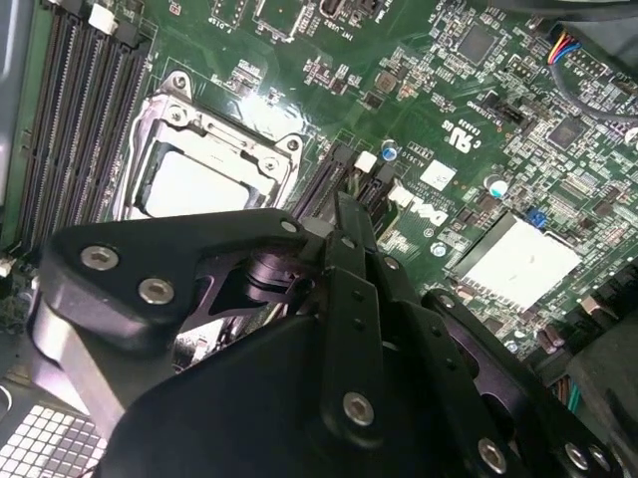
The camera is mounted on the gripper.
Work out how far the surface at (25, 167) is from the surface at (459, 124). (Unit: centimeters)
21.0cm
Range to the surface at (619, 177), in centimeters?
18.4cm
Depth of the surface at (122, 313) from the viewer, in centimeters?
6.7cm
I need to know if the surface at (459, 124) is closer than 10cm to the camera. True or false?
false
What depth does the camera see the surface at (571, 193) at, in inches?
7.5in
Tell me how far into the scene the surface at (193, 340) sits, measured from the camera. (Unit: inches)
10.1in
